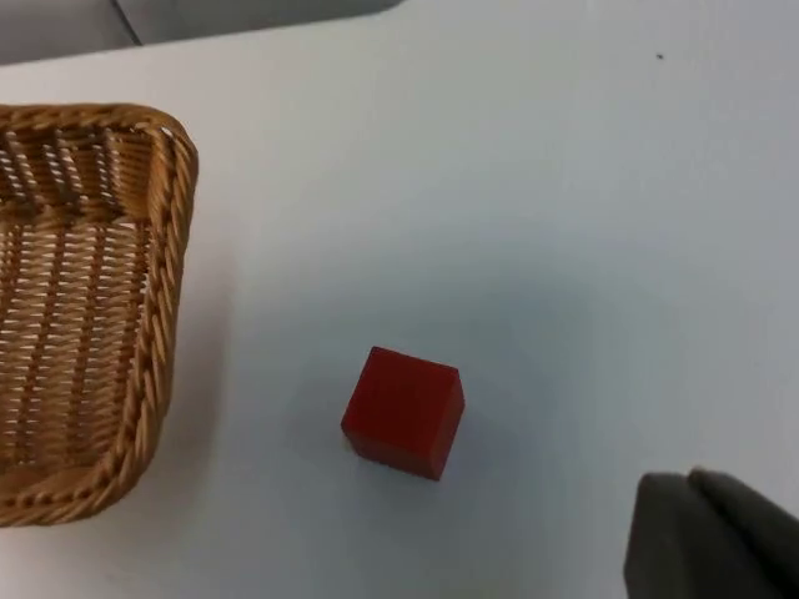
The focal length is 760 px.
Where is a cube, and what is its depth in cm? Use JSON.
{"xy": [403, 411], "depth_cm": 39.1}
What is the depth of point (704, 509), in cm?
10.4
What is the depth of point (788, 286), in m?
0.441
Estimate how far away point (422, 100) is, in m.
0.560
